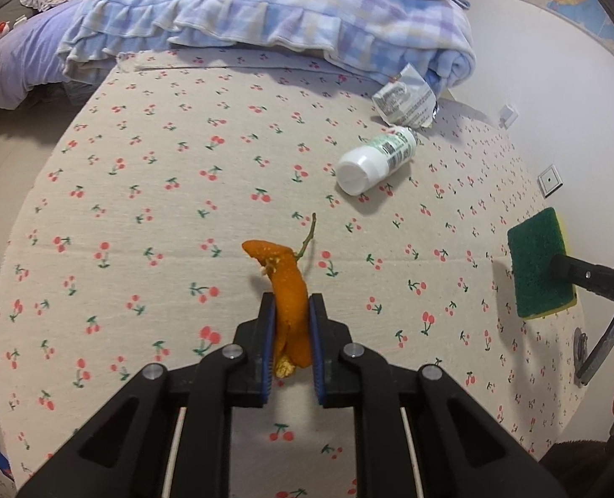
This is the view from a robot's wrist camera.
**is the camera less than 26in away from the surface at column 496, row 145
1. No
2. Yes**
2. Yes

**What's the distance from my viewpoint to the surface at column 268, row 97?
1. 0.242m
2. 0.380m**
1. 0.242m

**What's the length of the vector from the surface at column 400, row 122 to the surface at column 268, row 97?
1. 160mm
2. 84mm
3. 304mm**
1. 160mm

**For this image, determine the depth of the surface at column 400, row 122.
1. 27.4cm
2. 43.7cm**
1. 27.4cm

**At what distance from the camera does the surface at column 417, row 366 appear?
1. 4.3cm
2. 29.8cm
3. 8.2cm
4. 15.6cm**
4. 15.6cm

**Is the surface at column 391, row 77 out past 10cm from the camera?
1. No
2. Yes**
2. Yes

